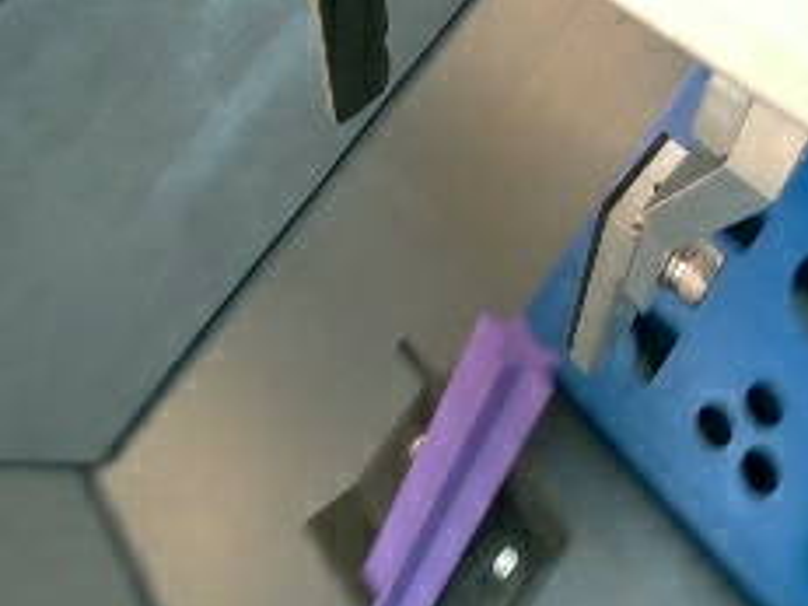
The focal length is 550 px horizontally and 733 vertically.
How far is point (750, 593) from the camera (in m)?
0.27
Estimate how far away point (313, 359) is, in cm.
40.0
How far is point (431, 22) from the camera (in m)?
0.44
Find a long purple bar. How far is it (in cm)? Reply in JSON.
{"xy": [501, 383], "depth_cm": 24.6}
